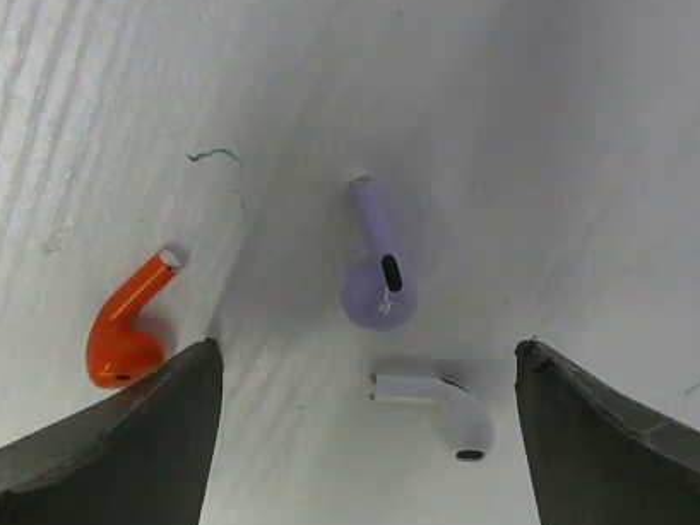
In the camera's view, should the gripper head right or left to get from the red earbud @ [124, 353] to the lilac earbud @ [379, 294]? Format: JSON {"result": "right"}
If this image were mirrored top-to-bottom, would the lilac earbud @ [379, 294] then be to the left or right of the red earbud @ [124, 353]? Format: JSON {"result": "right"}
